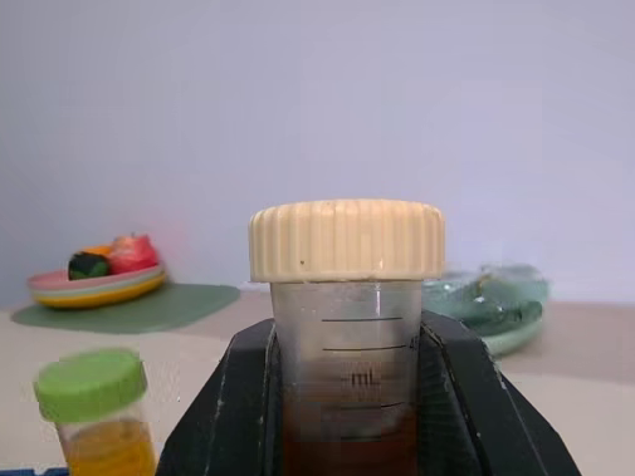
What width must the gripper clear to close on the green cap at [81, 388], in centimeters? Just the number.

3

